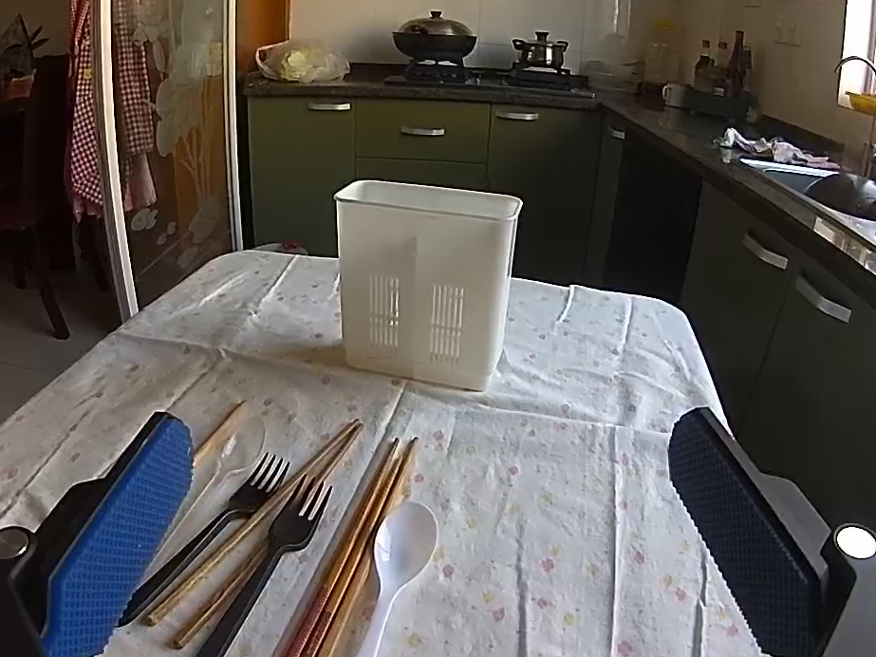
How far should the white plastic spoon at (404, 546) move left/right, up/down and forward/back, in the camera's frame, to reach where the white slotted plastic caddy at (425, 284) is? Right by 1.3 centimetres / up by 15.6 centimetres / forward by 13.4 centimetres
Do you think the white slotted plastic caddy is narrow enough for the gripper fingers if they open to 11 centimetres? Yes or no? No
